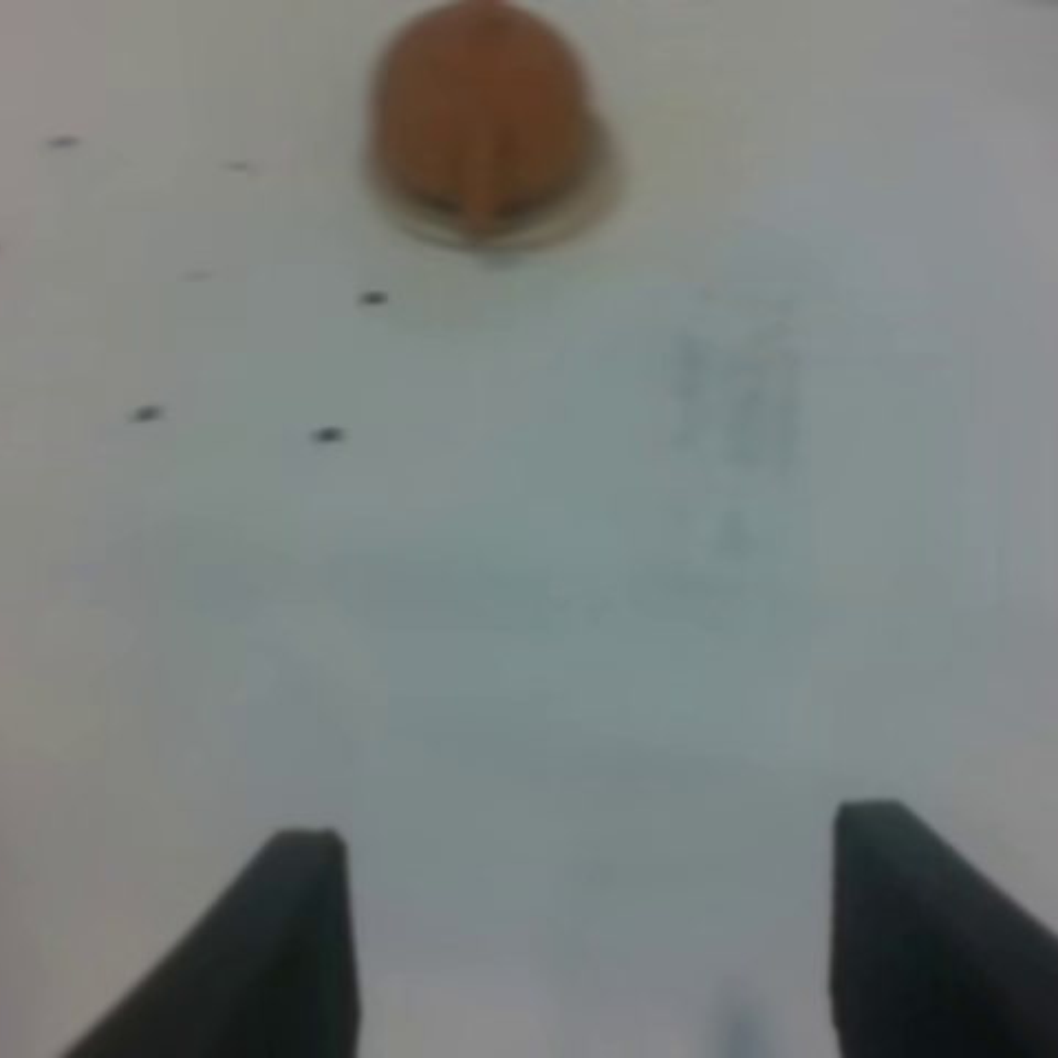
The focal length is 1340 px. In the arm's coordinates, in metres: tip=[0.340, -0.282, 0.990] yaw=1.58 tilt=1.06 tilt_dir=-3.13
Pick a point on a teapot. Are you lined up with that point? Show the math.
Teapot: pixel (481, 100)
Spot straight below the gripper: below the image
Offset right in the image ≈ -0.011 m
Offset up in the image ≈ 0.387 m
Image right, in the arm's axes = (cos(yaw), sin(yaw)) = (cos(1.58), sin(1.58)) = (-0.009, 1.000)
Image up, in the arm's axes = (-sin(yaw), cos(yaw)) = (-1.000, -0.009)
Move = offset right × image right + offset up × image up = -0.011 × (-0.009, 1.000) + 0.387 × (-1.000, -0.009) = (-0.387, -0.014) m
Target = tip + move = (0.340, -0.282) + (-0.387, -0.014) = (-0.047, -0.296) m
Length of the move = √((-0.387)² + (-0.014)²) = 0.387 m
Lined up (within 0.02 m)? 0.387 ≥ 0.02, so no
